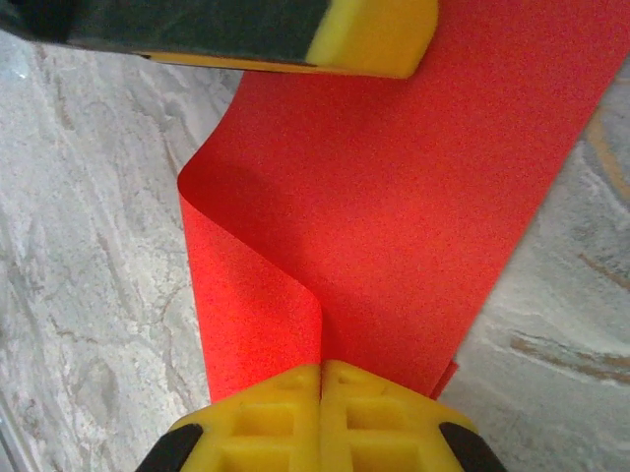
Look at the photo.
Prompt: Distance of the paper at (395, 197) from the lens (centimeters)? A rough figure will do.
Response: Depth: 10 centimeters.

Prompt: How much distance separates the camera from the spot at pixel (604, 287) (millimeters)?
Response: Maybe 74 millimeters.

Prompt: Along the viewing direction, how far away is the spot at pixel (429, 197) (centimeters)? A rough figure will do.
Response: Maybe 9 centimeters.

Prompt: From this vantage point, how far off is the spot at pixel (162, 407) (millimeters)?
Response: 146 millimeters, roughly.

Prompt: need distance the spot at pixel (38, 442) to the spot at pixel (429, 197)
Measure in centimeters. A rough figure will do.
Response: I'd say 24 centimeters.

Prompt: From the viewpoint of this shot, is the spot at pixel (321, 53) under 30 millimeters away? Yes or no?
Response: No

